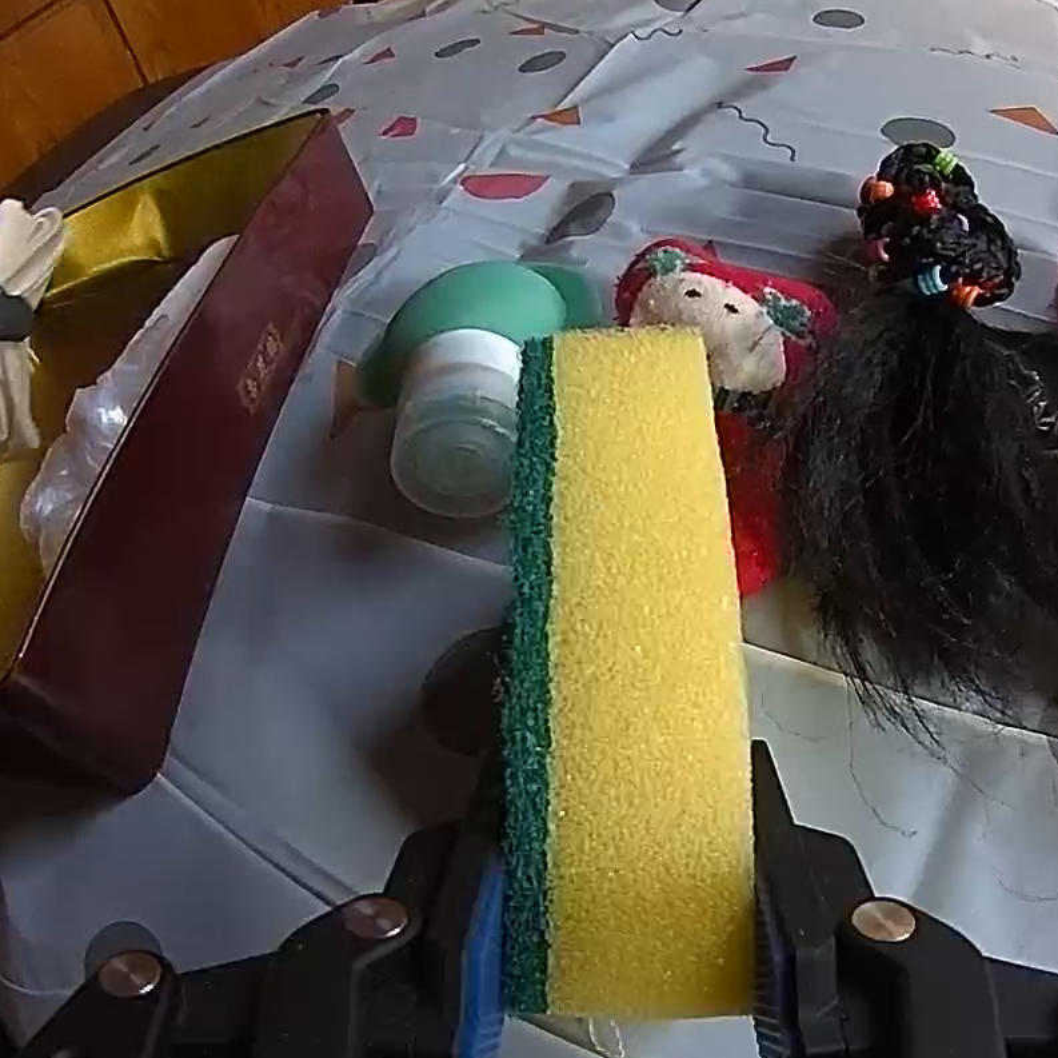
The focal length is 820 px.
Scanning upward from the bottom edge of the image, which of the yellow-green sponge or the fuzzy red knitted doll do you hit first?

the yellow-green sponge

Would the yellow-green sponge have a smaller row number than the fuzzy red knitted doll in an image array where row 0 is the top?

no

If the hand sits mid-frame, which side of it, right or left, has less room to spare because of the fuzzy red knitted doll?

right

